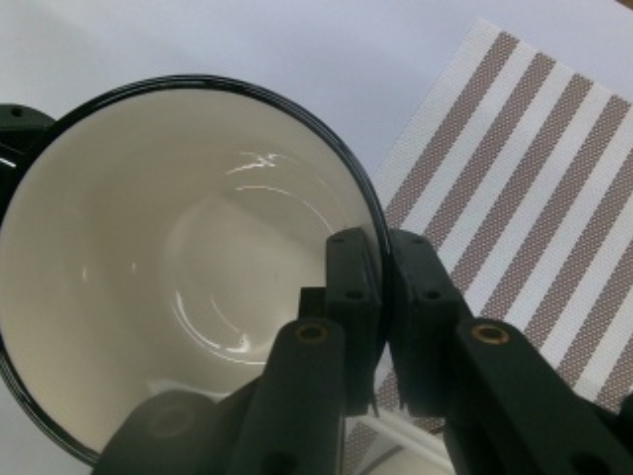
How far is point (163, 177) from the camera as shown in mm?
115

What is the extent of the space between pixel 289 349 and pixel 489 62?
22.2 cm

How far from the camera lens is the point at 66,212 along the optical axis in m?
0.09

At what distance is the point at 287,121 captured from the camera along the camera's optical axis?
3.45 inches

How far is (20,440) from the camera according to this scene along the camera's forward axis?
0.22 m

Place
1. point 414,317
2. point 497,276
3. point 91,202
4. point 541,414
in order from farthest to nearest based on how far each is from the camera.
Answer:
point 497,276, point 91,202, point 414,317, point 541,414

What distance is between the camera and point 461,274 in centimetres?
21.6

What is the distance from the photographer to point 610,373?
0.671ft

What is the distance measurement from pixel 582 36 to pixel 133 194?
24.8cm

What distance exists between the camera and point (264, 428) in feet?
0.17

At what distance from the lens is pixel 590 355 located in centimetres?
20.6

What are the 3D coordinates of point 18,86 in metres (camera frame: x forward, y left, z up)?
(0.249, 0.168, 0.086)

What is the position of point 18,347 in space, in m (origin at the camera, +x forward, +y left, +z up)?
(0.079, 0.054, -0.020)

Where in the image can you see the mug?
(165, 276)

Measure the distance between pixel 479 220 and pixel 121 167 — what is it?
0.18 metres

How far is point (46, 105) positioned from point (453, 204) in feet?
0.76

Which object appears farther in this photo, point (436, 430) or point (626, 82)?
point (626, 82)

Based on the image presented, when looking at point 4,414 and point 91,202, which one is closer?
point 91,202
